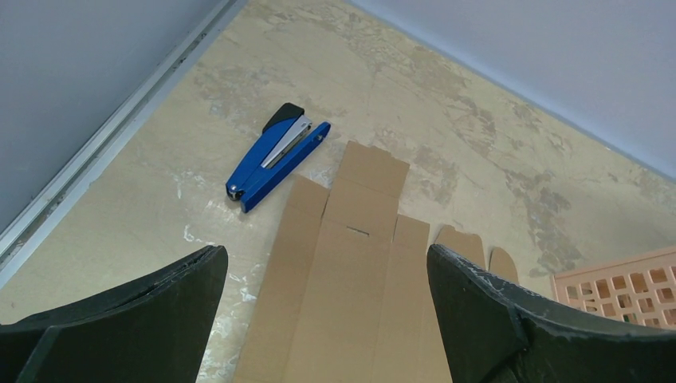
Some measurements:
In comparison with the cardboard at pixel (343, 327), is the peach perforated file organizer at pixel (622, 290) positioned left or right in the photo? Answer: right
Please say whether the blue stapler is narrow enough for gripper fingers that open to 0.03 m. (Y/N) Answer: N
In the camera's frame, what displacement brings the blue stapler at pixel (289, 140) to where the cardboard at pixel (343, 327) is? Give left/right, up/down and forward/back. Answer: right 0.065 m / down 0.206 m / back 0.049 m
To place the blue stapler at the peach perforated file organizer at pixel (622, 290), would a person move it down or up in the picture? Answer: down
